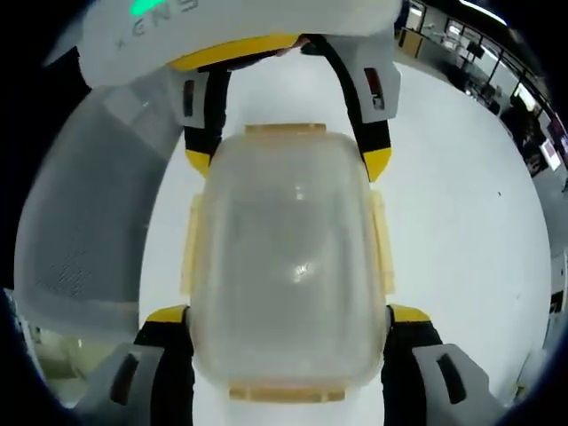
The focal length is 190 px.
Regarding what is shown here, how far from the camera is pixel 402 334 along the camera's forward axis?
2.47 inches

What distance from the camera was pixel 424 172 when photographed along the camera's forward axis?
199 mm

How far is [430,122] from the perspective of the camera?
244 millimetres

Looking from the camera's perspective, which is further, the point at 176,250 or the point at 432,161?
the point at 432,161

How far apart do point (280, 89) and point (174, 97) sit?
0.249 metres

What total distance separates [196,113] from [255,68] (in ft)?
1.145

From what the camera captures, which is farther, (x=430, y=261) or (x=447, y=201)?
(x=447, y=201)

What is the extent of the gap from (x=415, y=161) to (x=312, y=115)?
0.523 feet

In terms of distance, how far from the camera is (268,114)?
0.242m

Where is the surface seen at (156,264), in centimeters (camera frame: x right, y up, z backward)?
(-14.4, -5.0, -16.8)

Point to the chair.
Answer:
[84, 231]

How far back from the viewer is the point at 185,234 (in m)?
0.179

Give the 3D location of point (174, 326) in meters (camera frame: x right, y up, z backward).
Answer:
(-0.056, -0.054, -0.071)

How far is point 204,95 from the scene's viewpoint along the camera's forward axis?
0.271ft

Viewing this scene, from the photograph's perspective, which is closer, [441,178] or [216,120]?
[216,120]

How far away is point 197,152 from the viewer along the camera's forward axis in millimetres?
126

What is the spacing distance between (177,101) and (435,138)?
0.362 meters

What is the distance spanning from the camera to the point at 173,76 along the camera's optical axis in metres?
0.068
